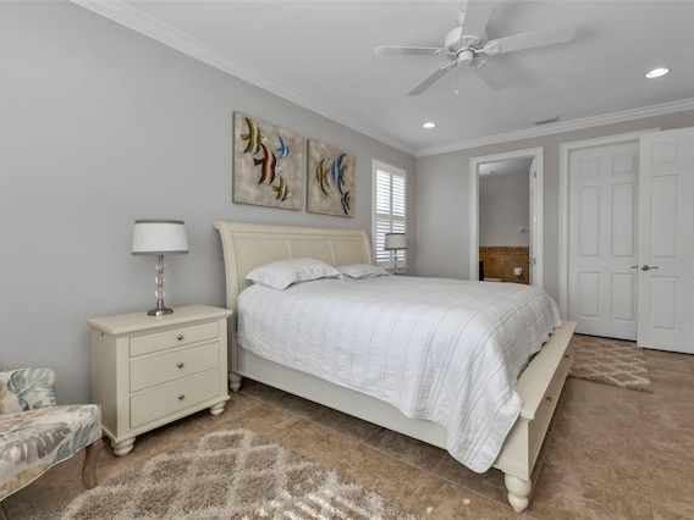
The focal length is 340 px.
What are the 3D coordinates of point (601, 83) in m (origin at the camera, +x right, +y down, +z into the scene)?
(2.42, -1.67, 3.12)

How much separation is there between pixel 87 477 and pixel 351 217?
128 inches

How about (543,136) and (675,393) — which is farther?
(543,136)

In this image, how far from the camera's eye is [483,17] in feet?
6.22

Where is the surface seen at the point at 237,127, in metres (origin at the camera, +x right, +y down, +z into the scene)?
(-0.92, -1.12, 2.93)

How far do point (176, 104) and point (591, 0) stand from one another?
2893mm

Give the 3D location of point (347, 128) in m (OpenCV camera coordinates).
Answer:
(0.02, -1.59, 4.14)

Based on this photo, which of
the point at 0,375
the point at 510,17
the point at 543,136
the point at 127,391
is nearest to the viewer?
the point at 0,375

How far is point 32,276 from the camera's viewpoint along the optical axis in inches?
78.0

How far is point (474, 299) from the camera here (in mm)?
2022

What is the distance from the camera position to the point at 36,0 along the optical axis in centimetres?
198

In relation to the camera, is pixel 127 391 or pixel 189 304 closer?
pixel 127 391

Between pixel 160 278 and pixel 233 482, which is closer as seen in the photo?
pixel 233 482

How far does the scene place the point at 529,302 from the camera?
7.22 feet

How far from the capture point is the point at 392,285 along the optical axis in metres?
2.82

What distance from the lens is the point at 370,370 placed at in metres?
1.81

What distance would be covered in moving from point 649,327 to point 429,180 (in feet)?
10.9

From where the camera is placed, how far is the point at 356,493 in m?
1.53

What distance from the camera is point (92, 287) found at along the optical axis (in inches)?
86.6

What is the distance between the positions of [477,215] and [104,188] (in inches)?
172

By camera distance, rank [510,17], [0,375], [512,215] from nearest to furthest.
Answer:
[0,375], [510,17], [512,215]

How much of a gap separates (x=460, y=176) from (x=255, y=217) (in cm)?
324

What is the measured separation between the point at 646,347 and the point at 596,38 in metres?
3.15
